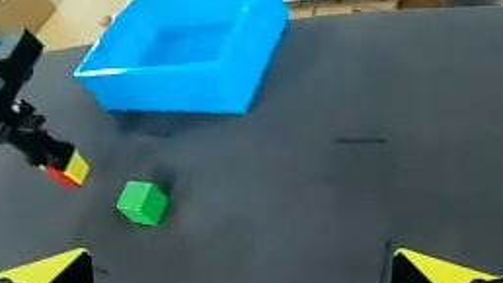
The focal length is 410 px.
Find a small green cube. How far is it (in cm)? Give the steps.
Position in the image: (141, 202)
Edges: (121, 192), (165, 214)
Apparent size = sqrt((165 - 121)^2 + (214 - 192)^2) = 49 px
Physical size ≈ 4.5 cm
Distance from the camera = focal length * physical size / apparent size = 410 * 4.5 / 49 = 37.7 cm
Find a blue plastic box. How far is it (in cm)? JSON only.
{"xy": [190, 47], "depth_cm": 54.6}
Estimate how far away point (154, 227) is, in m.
0.36
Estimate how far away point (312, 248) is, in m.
0.29
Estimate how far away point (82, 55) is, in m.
0.68
